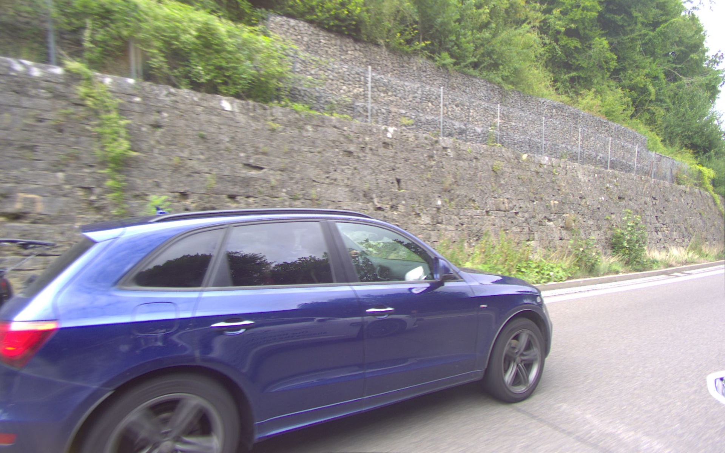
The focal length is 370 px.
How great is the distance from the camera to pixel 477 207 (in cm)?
1028

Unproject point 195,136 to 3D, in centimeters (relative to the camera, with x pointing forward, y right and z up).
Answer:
(674, -308, 162)

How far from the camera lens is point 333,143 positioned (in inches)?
323

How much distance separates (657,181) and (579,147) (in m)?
6.36

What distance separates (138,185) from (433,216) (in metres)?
6.32

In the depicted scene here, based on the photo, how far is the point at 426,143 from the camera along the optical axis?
9.81 m

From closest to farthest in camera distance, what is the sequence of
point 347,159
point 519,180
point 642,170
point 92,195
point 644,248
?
point 92,195, point 347,159, point 519,180, point 644,248, point 642,170

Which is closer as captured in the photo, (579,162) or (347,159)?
(347,159)

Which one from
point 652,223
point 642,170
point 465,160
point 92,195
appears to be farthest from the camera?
point 642,170

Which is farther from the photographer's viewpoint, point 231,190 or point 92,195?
point 231,190

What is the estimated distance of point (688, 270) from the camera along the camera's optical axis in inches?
543

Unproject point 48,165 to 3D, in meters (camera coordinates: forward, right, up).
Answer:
(5.59, -4.77, 0.93)

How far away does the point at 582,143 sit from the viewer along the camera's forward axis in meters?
16.3

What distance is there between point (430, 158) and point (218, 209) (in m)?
5.57

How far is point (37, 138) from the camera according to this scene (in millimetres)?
5566

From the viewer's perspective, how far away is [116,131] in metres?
6.03

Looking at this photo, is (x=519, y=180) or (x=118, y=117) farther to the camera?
(x=519, y=180)

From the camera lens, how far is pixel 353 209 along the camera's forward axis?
812 centimetres

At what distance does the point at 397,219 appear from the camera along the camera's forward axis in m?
8.71

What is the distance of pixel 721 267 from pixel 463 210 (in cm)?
1274

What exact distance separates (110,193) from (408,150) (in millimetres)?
6359

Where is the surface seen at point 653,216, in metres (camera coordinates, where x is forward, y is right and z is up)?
(17.06, 13.24, 0.58)

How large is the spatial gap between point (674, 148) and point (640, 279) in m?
22.9
